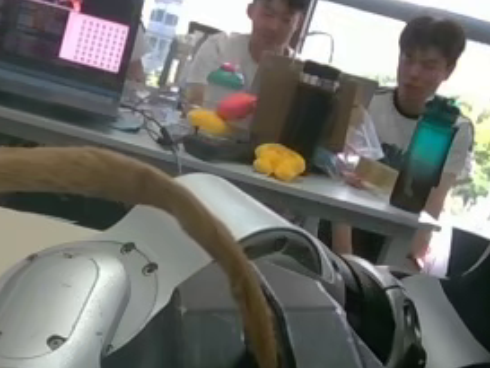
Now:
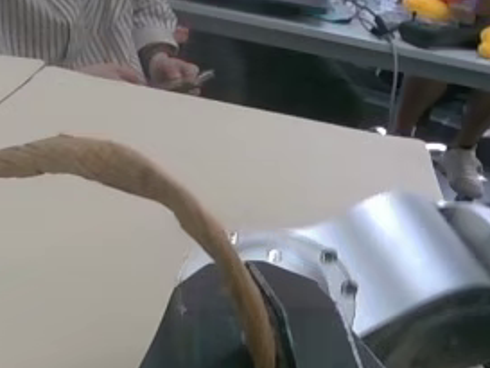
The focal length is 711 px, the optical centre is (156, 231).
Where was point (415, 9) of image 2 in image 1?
[197, 124]
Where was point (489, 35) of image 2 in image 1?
[262, 152]
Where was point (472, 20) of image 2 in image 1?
[248, 137]
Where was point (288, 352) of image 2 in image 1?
on the gripper
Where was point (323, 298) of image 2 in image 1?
on the gripper
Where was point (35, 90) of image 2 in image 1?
out of view
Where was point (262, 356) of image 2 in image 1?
on the gripper
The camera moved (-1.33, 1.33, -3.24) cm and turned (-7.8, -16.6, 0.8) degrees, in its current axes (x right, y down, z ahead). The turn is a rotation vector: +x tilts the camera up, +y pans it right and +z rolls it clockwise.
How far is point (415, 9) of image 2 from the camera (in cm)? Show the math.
In image 1: (197, 124)
Lens distortion: small
Corrected for the turn = (197, 124) rotated by (7.8, 16.6, -0.8) degrees = (416, 9)
Shift in x = 416 − 415 = 1 px, too small to triangulate
Depth ≈ 124.3 cm
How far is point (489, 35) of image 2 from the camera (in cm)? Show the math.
In image 1: (262, 152)
Lens distortion: small
Corrected for the turn = (262, 152) rotated by (7.8, 16.6, -0.8) degrees = (493, 36)
Shift in x = 493 − 489 = 4 px, too small to triangulate
Depth ≈ 111.0 cm
